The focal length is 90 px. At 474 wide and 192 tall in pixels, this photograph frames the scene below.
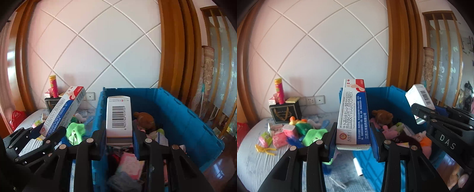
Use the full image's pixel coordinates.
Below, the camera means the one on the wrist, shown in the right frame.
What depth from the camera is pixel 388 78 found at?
81.4 cm

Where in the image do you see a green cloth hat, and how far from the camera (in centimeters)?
(312,135), 42.0 centimeters

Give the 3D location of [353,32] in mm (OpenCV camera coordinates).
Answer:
(-3, -602, 633)

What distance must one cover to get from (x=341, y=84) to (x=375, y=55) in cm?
42.5

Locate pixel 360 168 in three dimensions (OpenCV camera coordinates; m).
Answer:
(0.031, 0.308, 0.327)

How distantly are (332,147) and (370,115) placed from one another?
0.611 metres

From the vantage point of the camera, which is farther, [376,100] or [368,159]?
[376,100]

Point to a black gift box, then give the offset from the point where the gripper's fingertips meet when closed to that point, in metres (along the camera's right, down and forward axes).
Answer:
(285,113), offset (-0.570, 0.070, 0.470)

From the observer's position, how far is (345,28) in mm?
603

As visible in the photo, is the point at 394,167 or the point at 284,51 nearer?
the point at 394,167

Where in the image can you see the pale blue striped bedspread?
(253,159)

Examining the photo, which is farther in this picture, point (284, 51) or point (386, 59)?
point (386, 59)

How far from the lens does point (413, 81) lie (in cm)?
83.8

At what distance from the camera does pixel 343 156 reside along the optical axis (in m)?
0.429

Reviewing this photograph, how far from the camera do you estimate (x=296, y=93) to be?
69.9cm

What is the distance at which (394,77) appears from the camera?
0.795m

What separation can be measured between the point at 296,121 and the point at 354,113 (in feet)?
1.842

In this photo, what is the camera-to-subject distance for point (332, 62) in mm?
700

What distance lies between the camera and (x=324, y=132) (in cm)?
41.2

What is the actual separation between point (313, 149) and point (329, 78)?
739mm

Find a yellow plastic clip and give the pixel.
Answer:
(264, 150)
